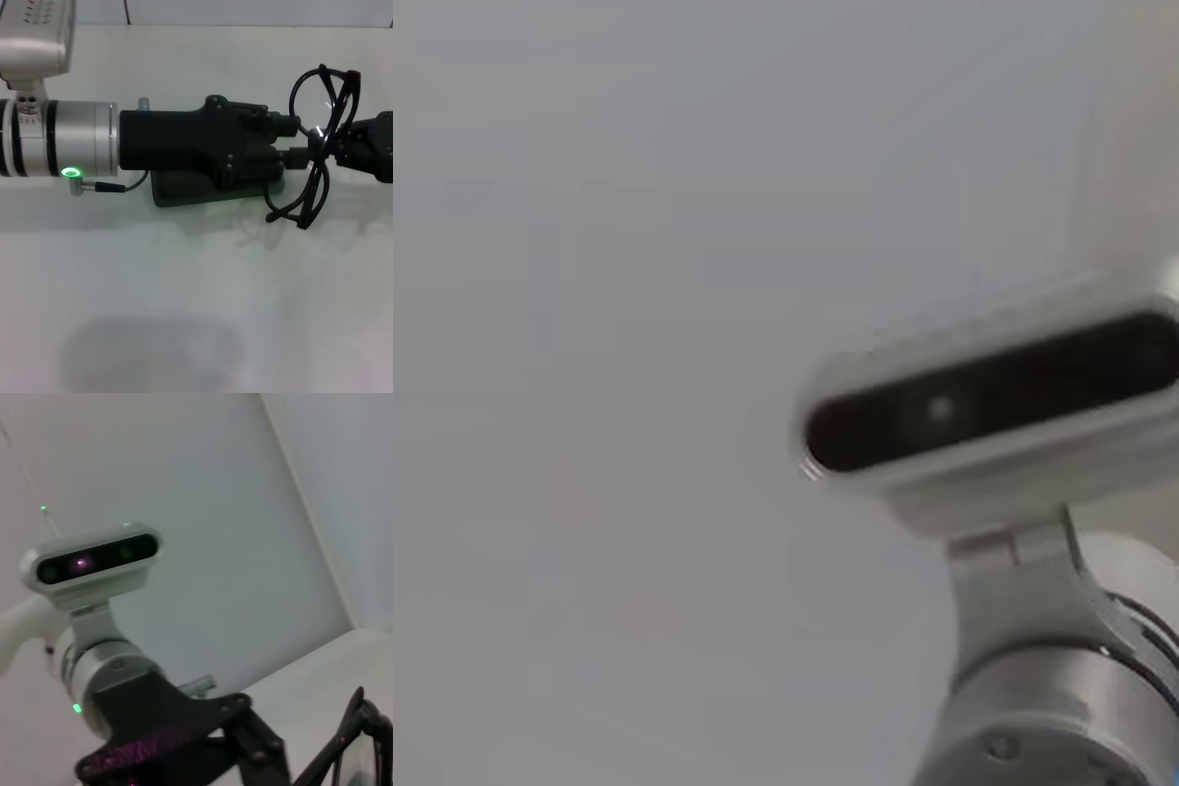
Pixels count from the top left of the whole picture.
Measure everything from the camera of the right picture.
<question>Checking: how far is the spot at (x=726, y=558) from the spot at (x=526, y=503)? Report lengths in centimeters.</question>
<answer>9.7 centimeters</answer>
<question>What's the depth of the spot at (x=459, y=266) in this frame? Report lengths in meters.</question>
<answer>0.742 meters</answer>
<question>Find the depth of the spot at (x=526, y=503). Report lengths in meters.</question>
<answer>0.746 meters</answer>
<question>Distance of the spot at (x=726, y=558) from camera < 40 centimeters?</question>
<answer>no</answer>
